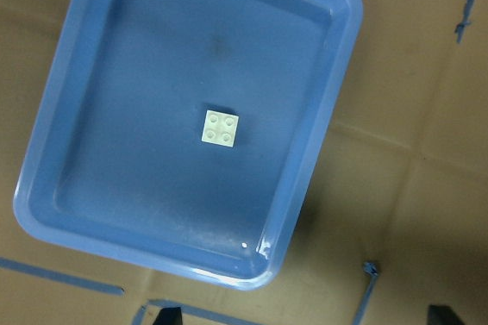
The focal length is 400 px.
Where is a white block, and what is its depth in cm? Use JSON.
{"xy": [220, 125], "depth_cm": 40.5}
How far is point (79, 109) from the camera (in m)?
0.401
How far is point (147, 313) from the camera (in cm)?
43.6
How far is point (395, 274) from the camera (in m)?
0.472
